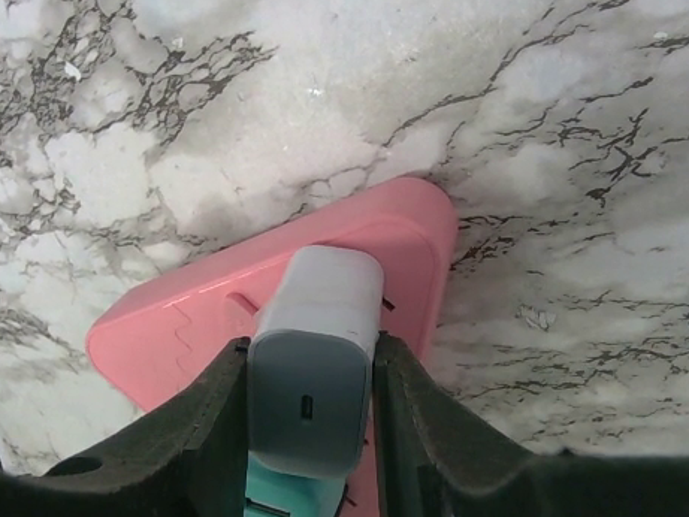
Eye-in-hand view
- the spot at (283, 202)/the spot at (305, 317) farther from lens: The spot at (283, 202).
- sensor-to-spot at (221, 257) distance: 19 cm.
- camera-to-spot at (676, 353) distance: 16 cm.
- depth at the spot at (455, 477): 6 cm.
